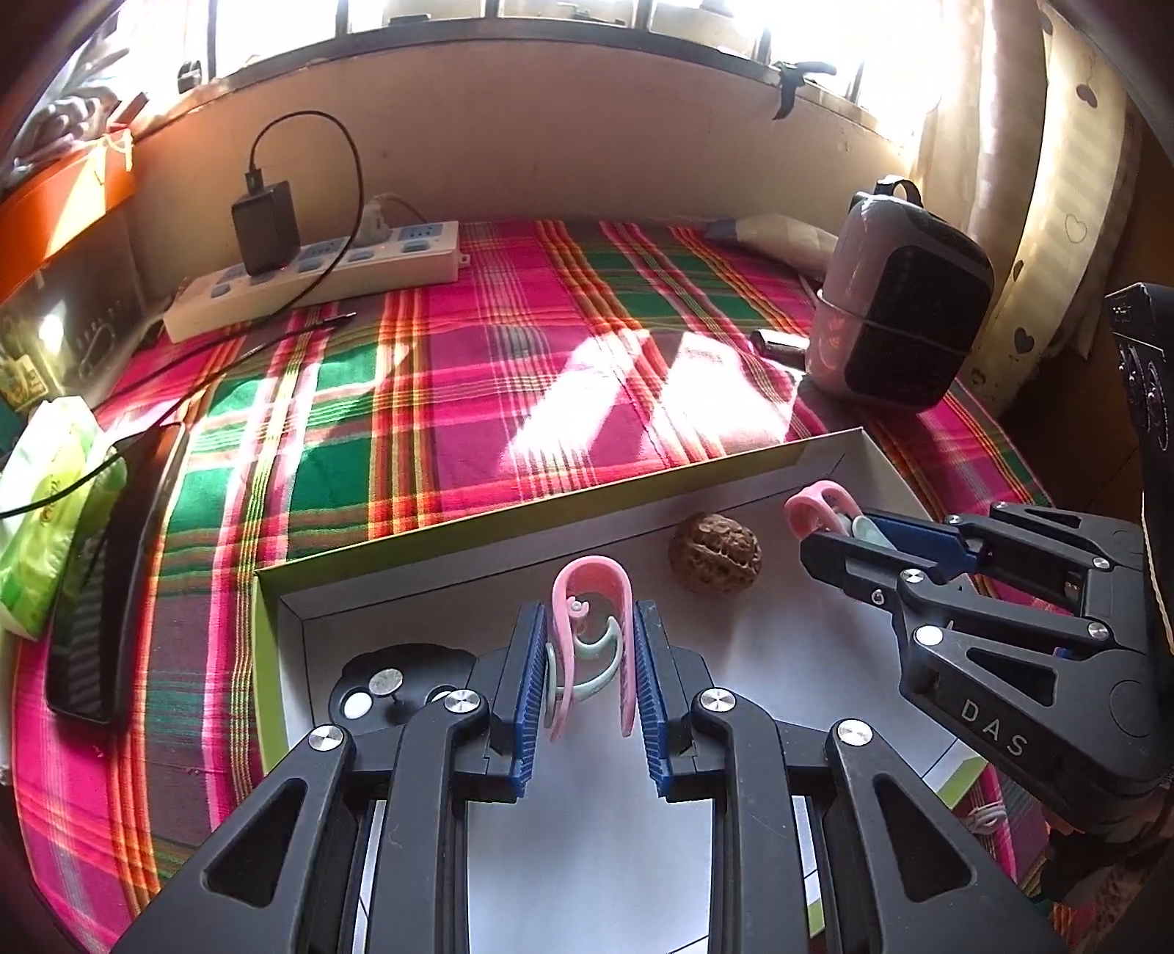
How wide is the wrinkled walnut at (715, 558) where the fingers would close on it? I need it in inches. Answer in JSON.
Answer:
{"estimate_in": 1.3}
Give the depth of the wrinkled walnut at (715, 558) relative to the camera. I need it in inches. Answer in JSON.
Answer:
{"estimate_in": 5.5}
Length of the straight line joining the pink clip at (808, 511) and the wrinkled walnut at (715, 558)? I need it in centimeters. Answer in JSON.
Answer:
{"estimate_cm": 4.2}
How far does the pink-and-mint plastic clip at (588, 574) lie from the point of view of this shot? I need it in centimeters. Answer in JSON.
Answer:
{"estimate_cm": 12.1}
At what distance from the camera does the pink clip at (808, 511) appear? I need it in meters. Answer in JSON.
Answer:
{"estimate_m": 0.150}
